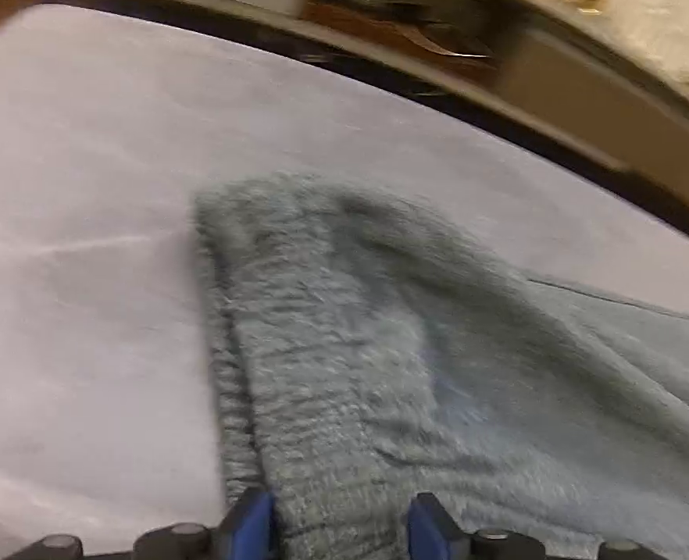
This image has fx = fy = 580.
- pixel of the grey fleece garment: <412, 375>
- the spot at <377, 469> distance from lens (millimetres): 150
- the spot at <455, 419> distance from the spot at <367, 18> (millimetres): 1300
